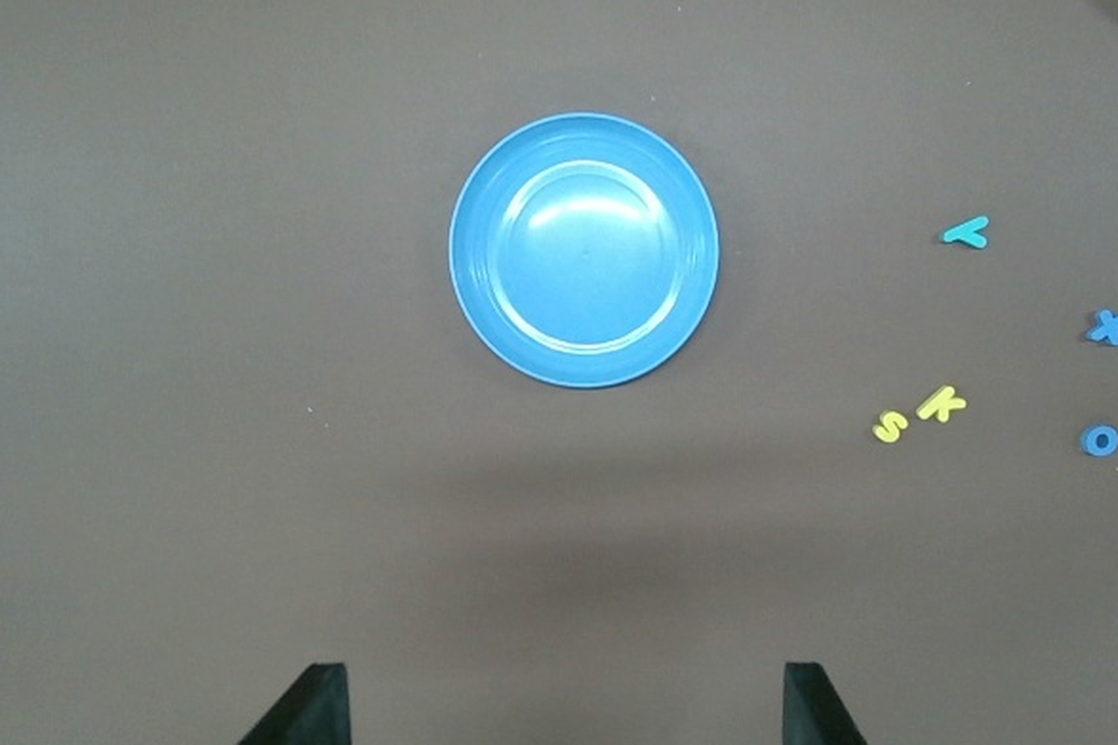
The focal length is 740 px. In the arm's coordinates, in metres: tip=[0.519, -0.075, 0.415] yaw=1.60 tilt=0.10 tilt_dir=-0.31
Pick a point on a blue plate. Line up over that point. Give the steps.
Blue plate: pixel (581, 239)
Where the gripper would land: (620, 381)
Offset right in the picture: about -0.028 m
Offset up in the picture: about 0.109 m
Picture right, in the arm's axes = (cos(yaw), sin(yaw)) = (cos(1.60), sin(1.60)) = (-0.029, 1.000)
Picture up, in the arm's axes = (-sin(yaw), cos(yaw)) = (-1.000, -0.029)
Move = offset right * picture right + offset up * picture up = -0.028 * (-0.029, 1.000) + 0.109 * (-1.000, -0.029) = (-0.108, -0.031) m
Target = tip + move = (0.519, -0.075) + (-0.108, -0.031) = (0.411, -0.106) m
Length of the move = sqrt((-0.108)^2 + (-0.031)^2) = 0.112 m
Lined up to begin with (within 0.02 m)? 0.112 >= 0.02, so no
